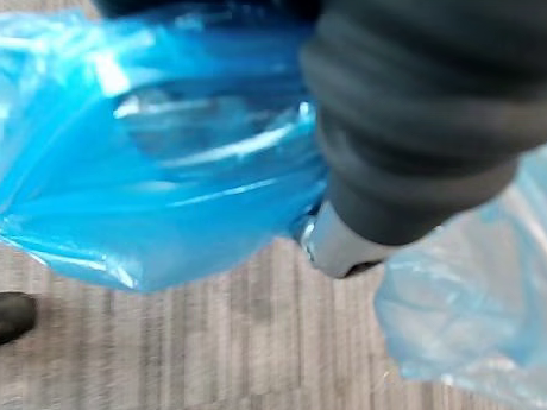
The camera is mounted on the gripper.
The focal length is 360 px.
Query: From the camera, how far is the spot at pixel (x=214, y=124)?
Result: 3.7 in
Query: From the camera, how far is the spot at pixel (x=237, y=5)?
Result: 3.2 in
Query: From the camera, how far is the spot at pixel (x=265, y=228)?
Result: 4.5 in
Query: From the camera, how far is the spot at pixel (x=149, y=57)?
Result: 3.3 in
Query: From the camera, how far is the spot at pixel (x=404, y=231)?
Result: 3.0 in
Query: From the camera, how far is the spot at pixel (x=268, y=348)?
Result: 24.2 in
